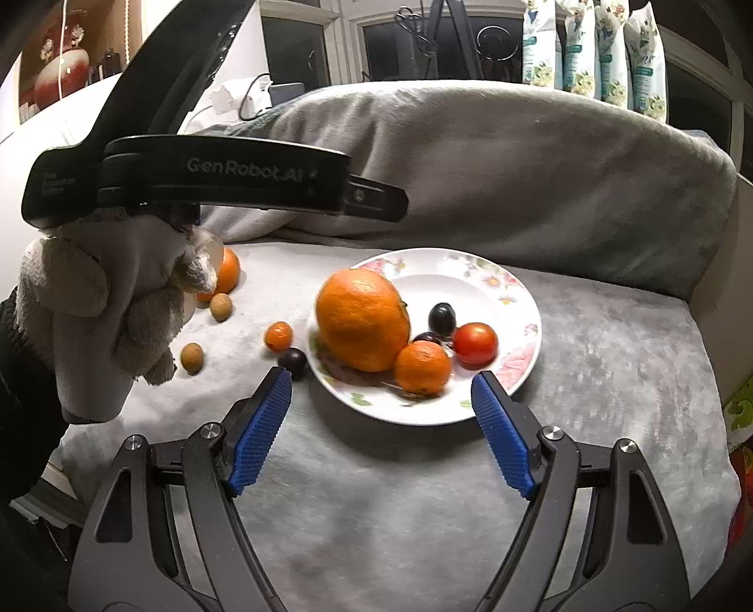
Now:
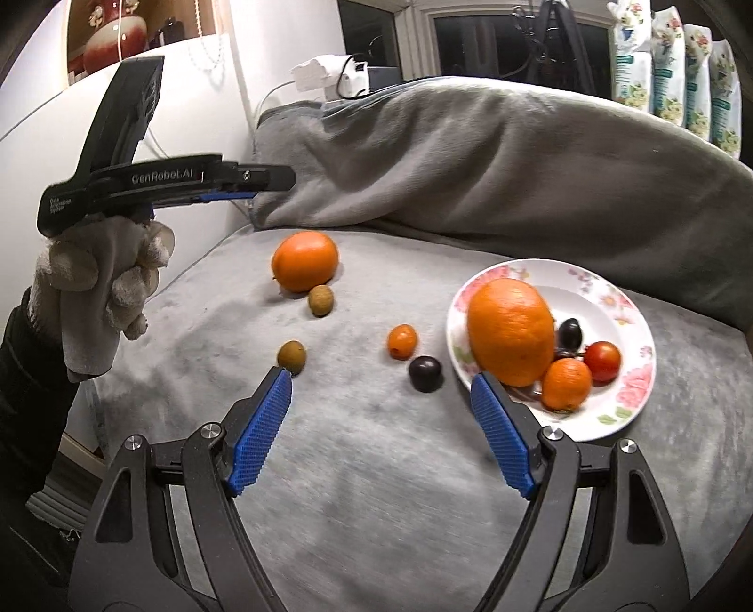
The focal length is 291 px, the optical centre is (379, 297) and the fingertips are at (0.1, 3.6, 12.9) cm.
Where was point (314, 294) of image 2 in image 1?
[214, 301]
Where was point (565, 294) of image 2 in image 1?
[447, 280]
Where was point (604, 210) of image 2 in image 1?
[489, 192]
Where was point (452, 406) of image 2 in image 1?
[316, 394]
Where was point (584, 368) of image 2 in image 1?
[439, 350]
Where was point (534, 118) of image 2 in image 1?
[402, 113]
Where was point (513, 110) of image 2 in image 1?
[382, 108]
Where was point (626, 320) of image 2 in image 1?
[511, 299]
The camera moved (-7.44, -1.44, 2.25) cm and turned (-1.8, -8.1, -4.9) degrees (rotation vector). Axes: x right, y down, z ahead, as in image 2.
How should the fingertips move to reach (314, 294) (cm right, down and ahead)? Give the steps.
In image 1: (214, 301)
Lens distortion: too large to triangulate
Depth ≈ 27.6 cm
Right of the camera = (x - centre x) * depth / focal length = (314 - 379) * 27.6 / 291 = -6.2 cm
Down from the camera = (y - centre y) * depth / focal length = (294 - 297) * 27.6 / 291 = -0.3 cm
From the fingertips = (right, down, depth) - fingertips = (-6.2, -0.3, 27.6) - (0.1, 3.6, 12.9) = (-6.3, -3.9, 14.7) cm
If I closed now, would that point be between the fingertips? no
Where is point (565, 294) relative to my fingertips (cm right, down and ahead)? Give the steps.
In image 1: (447, 280)
Lens distortion: too large to triangulate
Depth ≈ 23.1 cm
Right of the camera ≈ 17.5 cm
Down from the camera ≈ -0.3 cm
From the fingertips = (right, down, depth) - fingertips = (17.5, -0.3, 23.1) - (0.1, 3.6, 12.9) = (17.4, -3.9, 10.2) cm
If I closed now, would that point be between the fingertips? no
